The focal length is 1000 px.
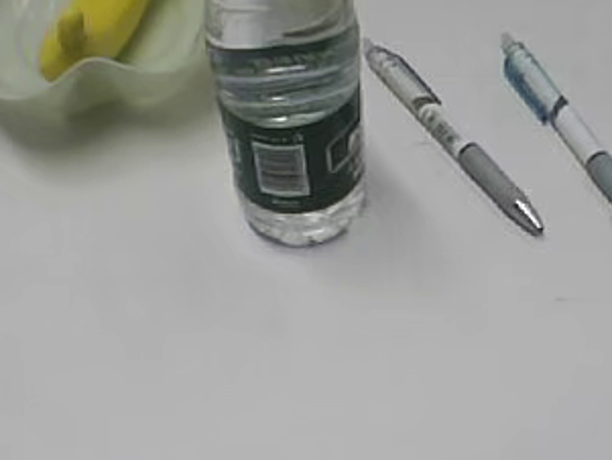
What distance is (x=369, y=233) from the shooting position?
17.50 inches

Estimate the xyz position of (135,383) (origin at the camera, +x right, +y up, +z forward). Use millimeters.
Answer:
(-70, -63, 405)

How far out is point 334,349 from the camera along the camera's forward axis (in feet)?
1.339

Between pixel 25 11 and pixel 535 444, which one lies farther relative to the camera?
pixel 25 11

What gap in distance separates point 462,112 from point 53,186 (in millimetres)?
199

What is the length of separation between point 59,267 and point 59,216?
0.098ft

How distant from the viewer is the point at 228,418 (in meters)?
0.392

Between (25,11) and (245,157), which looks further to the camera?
(25,11)

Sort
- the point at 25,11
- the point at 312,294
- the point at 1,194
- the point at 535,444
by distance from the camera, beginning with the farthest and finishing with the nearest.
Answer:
the point at 25,11 > the point at 1,194 > the point at 312,294 > the point at 535,444

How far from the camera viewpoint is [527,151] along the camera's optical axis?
0.468 meters

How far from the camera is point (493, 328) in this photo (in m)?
0.409

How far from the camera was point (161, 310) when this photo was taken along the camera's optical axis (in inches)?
16.81

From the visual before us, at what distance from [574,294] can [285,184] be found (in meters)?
0.129

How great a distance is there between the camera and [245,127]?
0.385 meters

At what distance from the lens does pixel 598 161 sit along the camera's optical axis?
1.475 ft

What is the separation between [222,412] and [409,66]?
21.2 centimetres

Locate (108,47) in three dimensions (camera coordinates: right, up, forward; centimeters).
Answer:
(-9.7, 8.9, 49.8)

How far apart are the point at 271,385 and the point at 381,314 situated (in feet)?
0.183

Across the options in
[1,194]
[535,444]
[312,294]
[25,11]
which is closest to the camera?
[535,444]

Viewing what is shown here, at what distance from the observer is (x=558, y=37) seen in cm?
51.5

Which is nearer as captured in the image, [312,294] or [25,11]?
[312,294]

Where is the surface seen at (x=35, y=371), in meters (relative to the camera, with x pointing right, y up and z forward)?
(-0.112, -0.059, 0.412)

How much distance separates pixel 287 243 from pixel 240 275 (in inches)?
0.99
